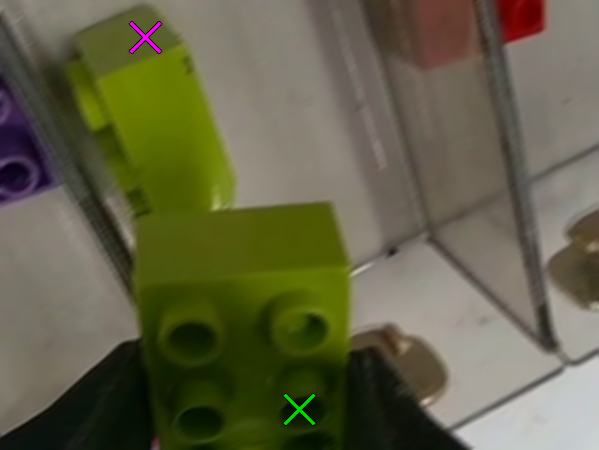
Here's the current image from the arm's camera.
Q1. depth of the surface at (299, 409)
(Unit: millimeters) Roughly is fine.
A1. 139

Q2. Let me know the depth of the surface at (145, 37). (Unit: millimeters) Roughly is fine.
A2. 174

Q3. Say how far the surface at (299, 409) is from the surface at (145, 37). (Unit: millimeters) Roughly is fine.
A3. 83

